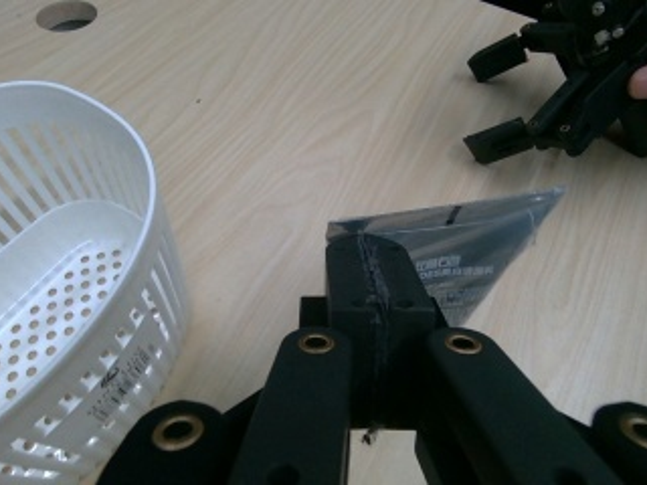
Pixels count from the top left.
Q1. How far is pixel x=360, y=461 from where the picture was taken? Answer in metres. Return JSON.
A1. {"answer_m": 0.205}

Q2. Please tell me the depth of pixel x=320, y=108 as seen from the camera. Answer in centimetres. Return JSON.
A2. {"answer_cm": 33.7}

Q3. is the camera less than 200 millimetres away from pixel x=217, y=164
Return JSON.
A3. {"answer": false}

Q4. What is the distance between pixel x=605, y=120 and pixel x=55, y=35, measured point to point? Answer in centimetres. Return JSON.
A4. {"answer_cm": 42.1}

